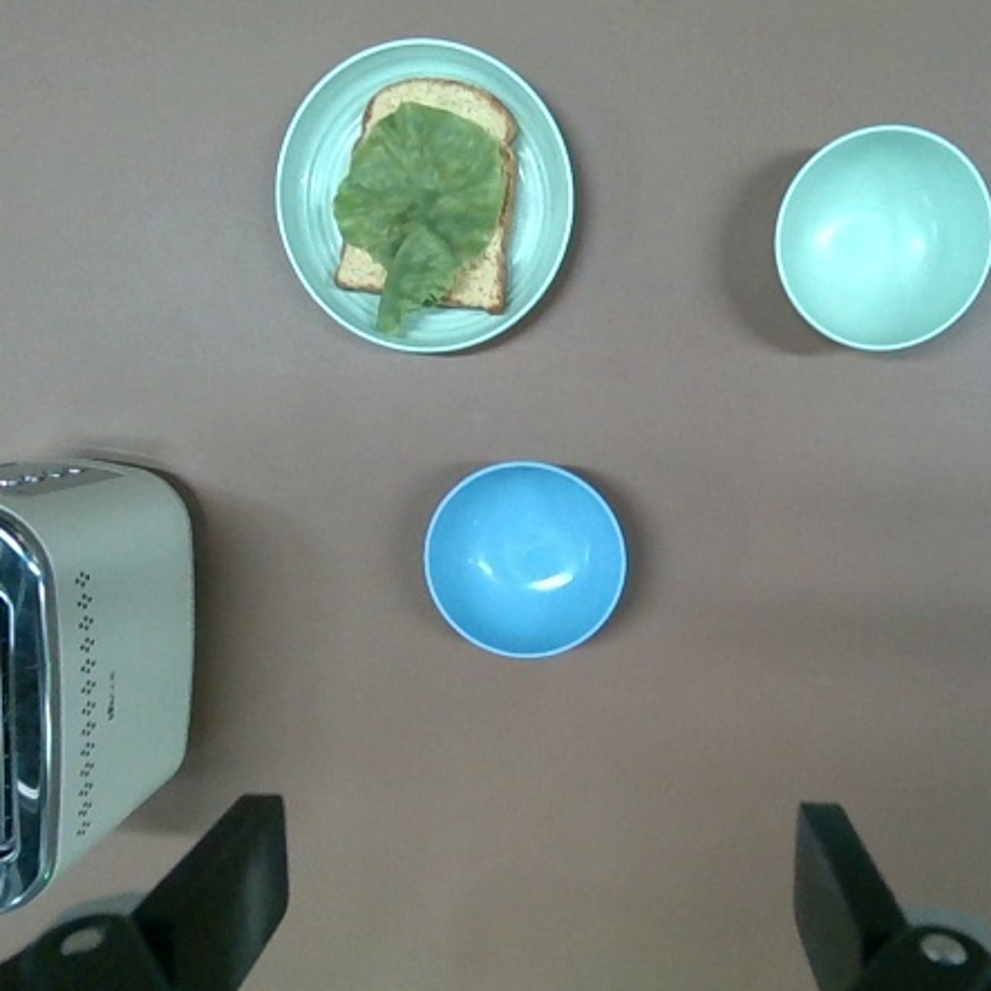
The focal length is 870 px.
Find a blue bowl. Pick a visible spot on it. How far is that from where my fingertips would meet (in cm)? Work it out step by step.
Where the fingertips would meet: pixel (543, 849), depth ≈ 16.4 cm
Blue bowl: pixel (524, 540), depth ≈ 62.8 cm
Ahead = object depth - fingertip depth = 62.8 - 16.4 = 46.4 cm
Right of the fingertips ≈ -4.2 cm
Down from the fingertips ≈ -4.9 cm
Total distance = √(ahead² + right² + down²) = √(46.4² + (-4.2)² + (-4.9)²) = 46.8 cm
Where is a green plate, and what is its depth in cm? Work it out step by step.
Location: (325, 130)
Edges: (425, 39), (425, 352)
Apparent size = 352 - 39 = 313 px
True size ≈ 20.2 cm
Distance = focal length × true size / apparent size = 870 × 20.2 / 313 = 56.1 cm
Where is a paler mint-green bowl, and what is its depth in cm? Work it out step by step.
Location: (886, 215)
Edges: (884, 126), (884, 350)
Apparent size = 350 - 126 = 224 px
True size ≈ 13.6 cm
Distance = focal length × true size / apparent size = 870 × 13.6 / 224 = 52.8 cm
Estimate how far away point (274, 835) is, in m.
0.147
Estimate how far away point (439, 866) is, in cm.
68.1
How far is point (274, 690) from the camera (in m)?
0.663
